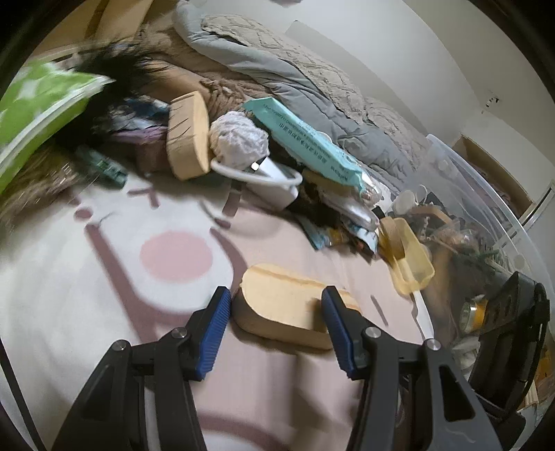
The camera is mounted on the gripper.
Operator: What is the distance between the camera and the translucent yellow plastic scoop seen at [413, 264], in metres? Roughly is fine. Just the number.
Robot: 0.26
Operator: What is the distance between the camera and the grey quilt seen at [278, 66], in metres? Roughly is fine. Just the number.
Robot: 0.50
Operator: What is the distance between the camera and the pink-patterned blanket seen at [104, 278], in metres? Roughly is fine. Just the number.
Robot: 0.09
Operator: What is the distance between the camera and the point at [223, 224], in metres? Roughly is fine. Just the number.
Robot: 0.17
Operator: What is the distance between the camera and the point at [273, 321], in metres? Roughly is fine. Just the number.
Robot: 0.11
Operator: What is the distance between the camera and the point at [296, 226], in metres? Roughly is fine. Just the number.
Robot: 0.22
